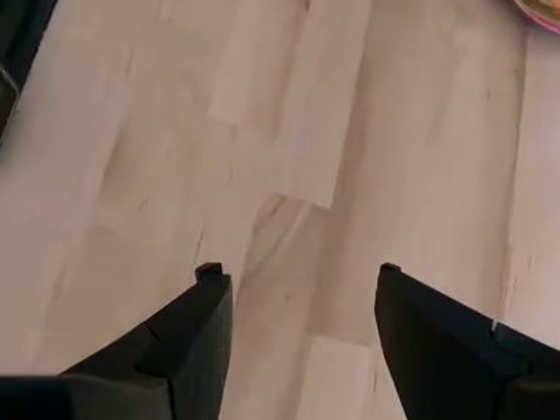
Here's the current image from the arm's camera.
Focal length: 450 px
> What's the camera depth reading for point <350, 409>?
27.3 centimeters.
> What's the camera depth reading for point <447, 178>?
32.2 centimeters.
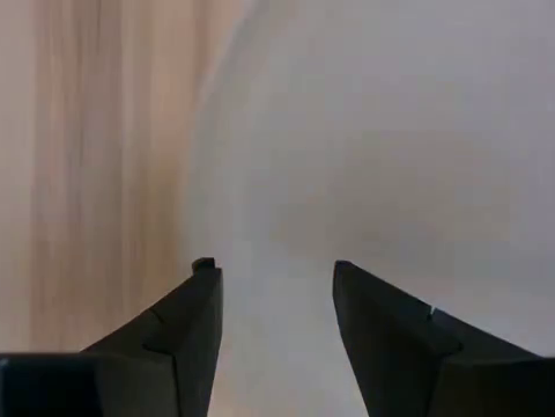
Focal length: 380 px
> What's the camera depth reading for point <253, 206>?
13.4 centimeters.
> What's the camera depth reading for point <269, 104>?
13.5 centimeters.
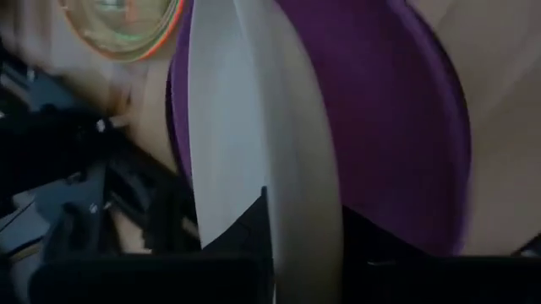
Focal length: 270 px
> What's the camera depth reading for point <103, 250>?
31.5 centimeters.
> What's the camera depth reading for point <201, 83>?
19.5 centimeters.
